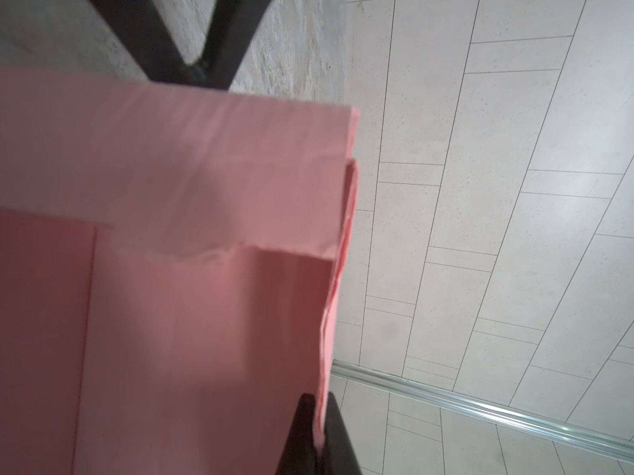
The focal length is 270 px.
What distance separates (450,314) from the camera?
2.090 feet

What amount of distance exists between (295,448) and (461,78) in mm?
559

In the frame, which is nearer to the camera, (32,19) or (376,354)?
(32,19)

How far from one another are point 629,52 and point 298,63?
0.475 metres

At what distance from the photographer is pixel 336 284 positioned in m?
0.067

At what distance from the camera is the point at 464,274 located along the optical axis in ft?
1.939

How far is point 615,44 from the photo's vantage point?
40.6cm

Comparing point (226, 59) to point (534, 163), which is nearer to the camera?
point (226, 59)

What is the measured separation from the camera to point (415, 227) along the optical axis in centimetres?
58.5

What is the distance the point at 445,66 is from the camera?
47.0 centimetres

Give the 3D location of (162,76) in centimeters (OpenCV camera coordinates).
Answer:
(-3.8, -3.6, 6.7)

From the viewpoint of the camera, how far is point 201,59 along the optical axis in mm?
76

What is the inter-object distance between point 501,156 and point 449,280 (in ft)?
0.835

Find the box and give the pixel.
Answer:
(191, 185)

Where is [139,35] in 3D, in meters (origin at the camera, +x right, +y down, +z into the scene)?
(-0.037, -0.039, 0.058)

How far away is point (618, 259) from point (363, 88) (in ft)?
1.803

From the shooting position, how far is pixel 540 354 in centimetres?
61.0

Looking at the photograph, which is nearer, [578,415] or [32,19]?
[32,19]
